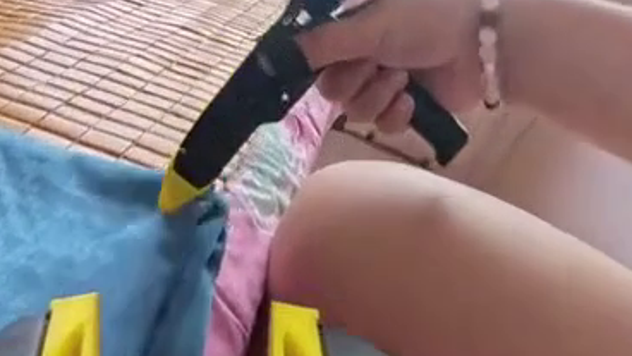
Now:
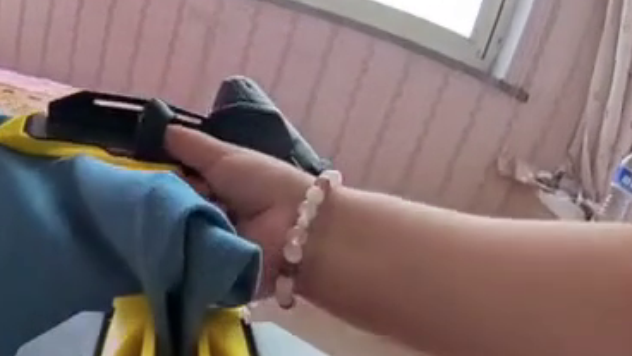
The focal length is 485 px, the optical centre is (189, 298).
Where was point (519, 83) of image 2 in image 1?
out of view
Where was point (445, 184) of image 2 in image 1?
hidden
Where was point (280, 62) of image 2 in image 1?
out of view
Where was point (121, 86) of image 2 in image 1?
out of view
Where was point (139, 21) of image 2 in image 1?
out of view
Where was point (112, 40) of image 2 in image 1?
out of view
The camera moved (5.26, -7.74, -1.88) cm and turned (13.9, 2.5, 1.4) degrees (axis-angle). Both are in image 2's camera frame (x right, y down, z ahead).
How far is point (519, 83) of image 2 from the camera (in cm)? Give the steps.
Same point in image 1: out of view, so can't triangulate
Depth by eye ≈ 130.7 cm
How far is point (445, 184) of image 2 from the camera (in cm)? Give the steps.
Same point in image 1: hidden, so can't triangulate
Depth by eye ≈ 155.8 cm
